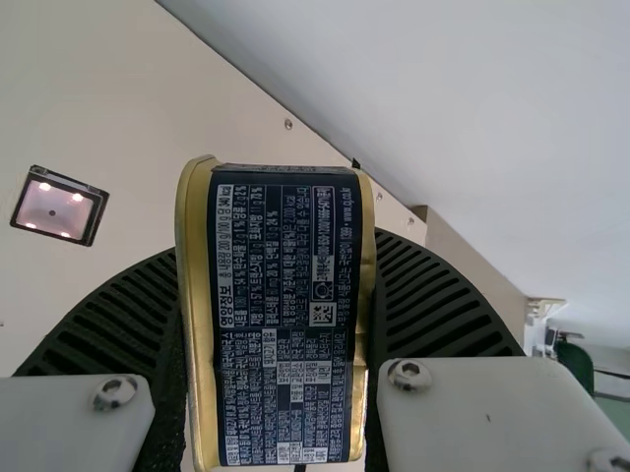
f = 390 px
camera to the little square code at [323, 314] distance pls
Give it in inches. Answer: about 3.9 in
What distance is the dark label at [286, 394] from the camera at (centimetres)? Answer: about 10.4 cm
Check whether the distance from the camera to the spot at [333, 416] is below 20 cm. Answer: yep
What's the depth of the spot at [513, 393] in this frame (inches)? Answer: about 2.5 in
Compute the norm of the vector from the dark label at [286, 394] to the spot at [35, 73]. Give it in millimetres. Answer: about 341 mm
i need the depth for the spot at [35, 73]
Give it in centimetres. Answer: about 30.5 cm
